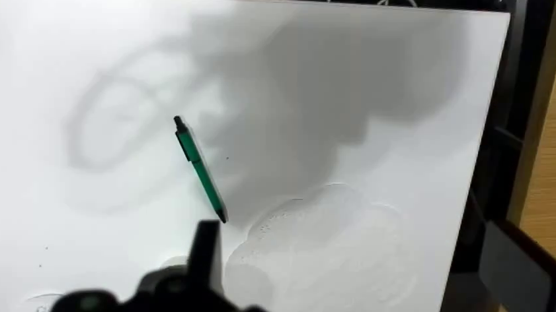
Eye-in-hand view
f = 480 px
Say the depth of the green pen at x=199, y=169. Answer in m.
0.545 m
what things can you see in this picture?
a green pen, a white table, dark gripper parts
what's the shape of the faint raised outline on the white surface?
roundish with scalloped edges
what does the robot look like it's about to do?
probably pick something up
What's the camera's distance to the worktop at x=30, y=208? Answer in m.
0.537 m
